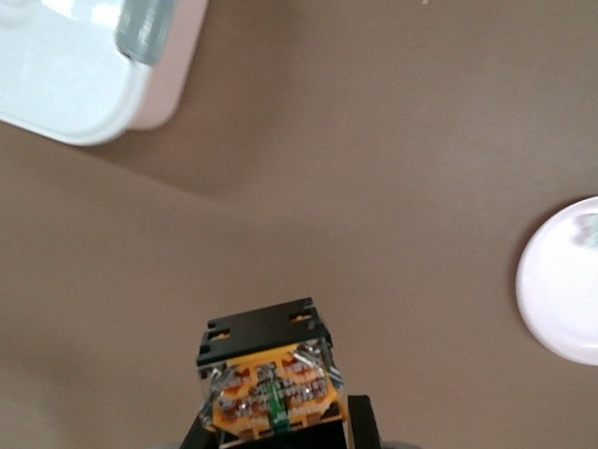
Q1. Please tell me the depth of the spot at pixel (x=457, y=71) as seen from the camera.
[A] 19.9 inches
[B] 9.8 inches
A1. [A] 19.9 inches

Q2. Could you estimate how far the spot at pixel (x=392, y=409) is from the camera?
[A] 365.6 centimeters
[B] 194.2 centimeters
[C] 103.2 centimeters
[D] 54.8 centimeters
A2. [D] 54.8 centimeters

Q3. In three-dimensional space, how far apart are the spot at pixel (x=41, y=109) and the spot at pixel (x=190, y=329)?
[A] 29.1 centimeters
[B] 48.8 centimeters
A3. [A] 29.1 centimeters

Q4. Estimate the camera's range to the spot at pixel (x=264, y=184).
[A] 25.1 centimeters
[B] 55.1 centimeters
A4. [B] 55.1 centimeters

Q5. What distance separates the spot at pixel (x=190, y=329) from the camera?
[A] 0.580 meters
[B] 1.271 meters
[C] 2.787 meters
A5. [A] 0.580 meters

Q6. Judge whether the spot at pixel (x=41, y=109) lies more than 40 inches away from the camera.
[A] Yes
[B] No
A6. [B] No

